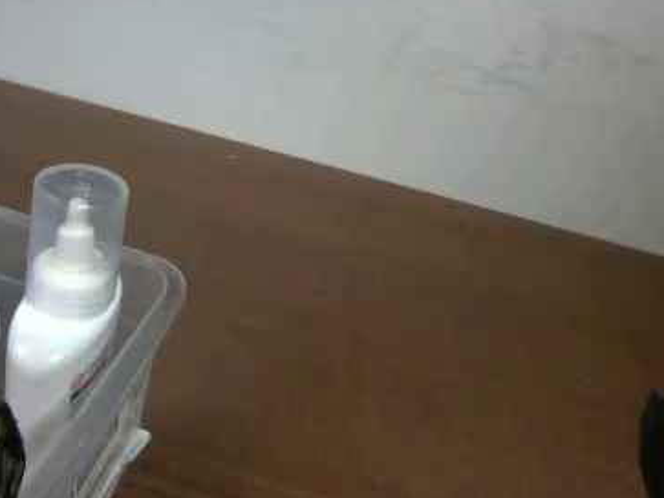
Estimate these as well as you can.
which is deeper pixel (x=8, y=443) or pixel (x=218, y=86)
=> Pixel (x=218, y=86).
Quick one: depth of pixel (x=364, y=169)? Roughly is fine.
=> 62 centimetres.
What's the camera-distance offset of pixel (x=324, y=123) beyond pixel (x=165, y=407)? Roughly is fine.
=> 29 centimetres.
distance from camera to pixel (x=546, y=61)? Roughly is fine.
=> 55 centimetres.
